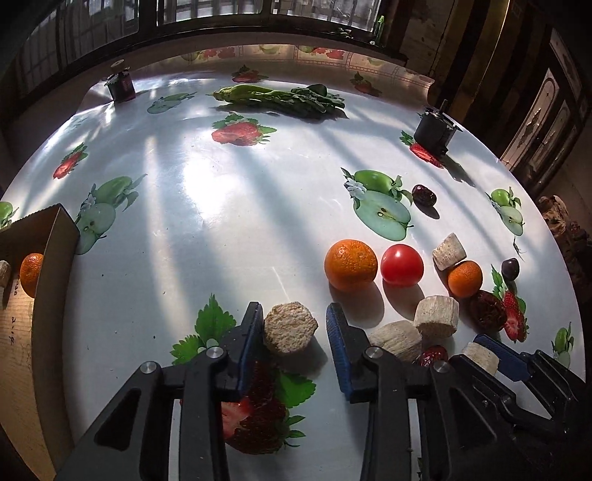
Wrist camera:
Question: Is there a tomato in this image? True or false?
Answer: true

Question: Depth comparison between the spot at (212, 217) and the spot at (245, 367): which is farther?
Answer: the spot at (212, 217)

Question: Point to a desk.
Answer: (222, 207)

